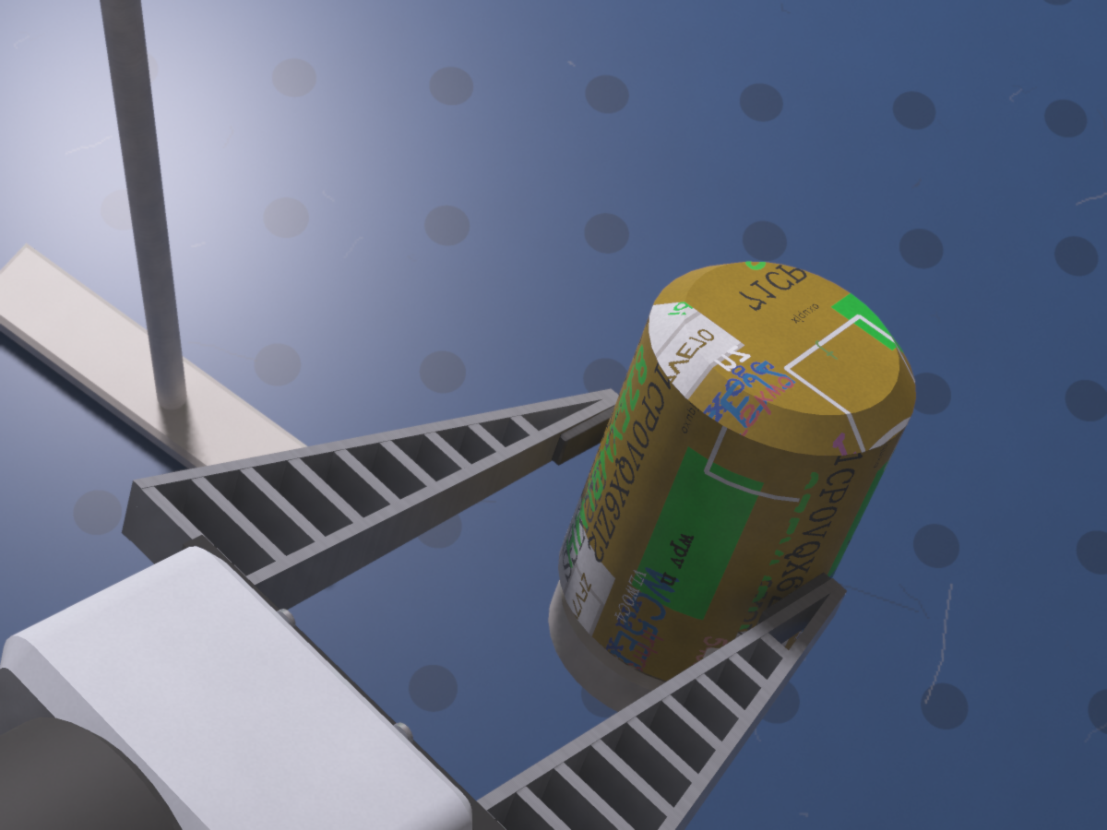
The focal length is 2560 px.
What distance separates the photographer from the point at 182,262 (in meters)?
0.94

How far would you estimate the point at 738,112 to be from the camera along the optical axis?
984 millimetres

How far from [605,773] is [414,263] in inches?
18.10

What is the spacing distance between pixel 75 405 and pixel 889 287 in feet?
1.00

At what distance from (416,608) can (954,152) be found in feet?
0.91

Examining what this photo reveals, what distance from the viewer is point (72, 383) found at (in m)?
0.91

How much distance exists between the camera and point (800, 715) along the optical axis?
35.11 inches

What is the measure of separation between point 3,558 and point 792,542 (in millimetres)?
416

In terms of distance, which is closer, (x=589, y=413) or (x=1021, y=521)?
(x=589, y=413)

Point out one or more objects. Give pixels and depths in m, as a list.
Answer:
- jar (724,471): 0.539 m

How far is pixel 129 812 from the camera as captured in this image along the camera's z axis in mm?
442

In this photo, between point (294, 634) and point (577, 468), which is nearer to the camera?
point (294, 634)

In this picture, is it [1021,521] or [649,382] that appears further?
[1021,521]

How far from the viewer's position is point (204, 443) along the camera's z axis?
2.951 feet

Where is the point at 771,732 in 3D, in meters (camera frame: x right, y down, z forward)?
(0.076, 0.110, 0.889)

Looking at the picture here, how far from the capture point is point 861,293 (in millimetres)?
958

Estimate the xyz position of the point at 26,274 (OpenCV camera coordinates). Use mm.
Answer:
(-189, -51, 919)

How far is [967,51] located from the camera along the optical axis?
3.293 feet
